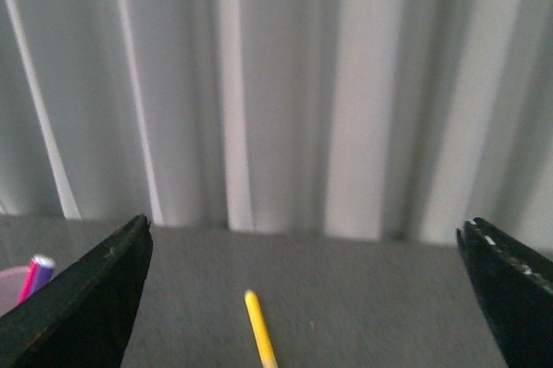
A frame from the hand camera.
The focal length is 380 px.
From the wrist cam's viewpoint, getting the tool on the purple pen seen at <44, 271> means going down.
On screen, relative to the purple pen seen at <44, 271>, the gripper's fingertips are higher.
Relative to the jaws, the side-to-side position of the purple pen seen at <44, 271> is 24 cm left.
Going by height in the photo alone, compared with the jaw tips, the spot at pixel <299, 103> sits higher.
